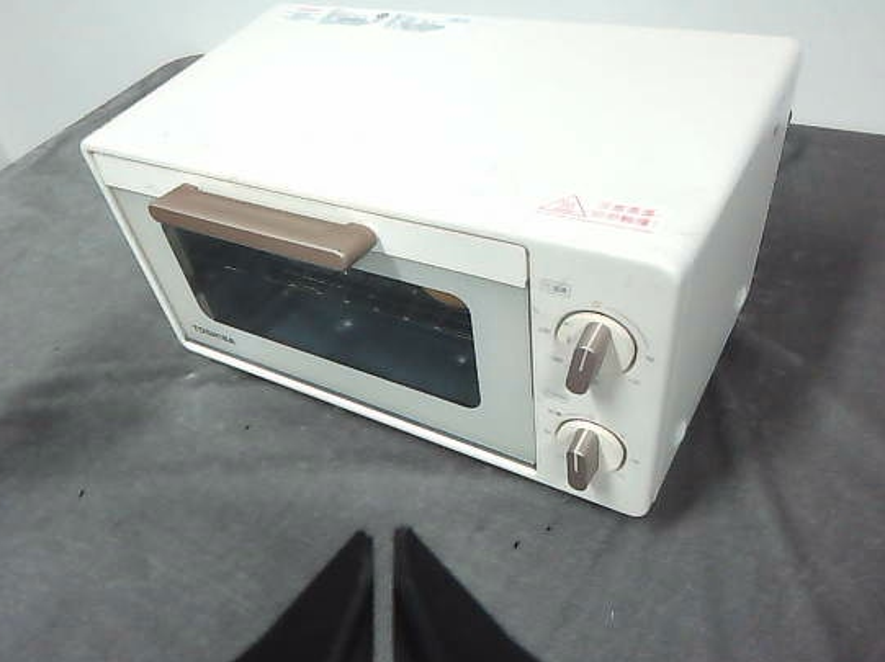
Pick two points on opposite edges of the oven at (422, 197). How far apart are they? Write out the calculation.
Real size ≈ 26.3 cm
Edge pixels: (344, 408), (489, 20)
Apparent size = √((489 - 344)² + (408 - 20)²) = 414 px
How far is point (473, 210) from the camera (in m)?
0.329
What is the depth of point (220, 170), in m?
0.395
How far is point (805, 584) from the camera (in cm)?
39.3
